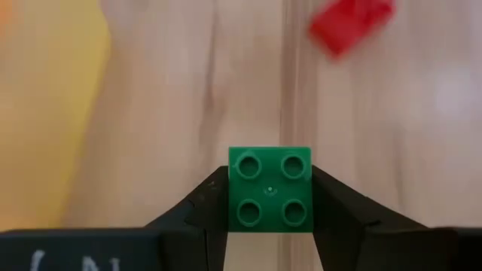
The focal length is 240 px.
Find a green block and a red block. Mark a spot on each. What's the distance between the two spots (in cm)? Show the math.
Green block: at (269, 169), depth ≈ 9.2 cm
Red block: at (352, 17), depth ≈ 14.5 cm
Difference across the image ≈ 10.1 cm
Depth difference = 14.5 − 9.2 = 5.3 cm
Total distance = √(difference across the image² + depth difference²) = √(10.1² + 5.3²) = 11.4 cm
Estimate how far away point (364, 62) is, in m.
0.157
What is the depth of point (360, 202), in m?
0.071
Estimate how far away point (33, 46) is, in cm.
9.7
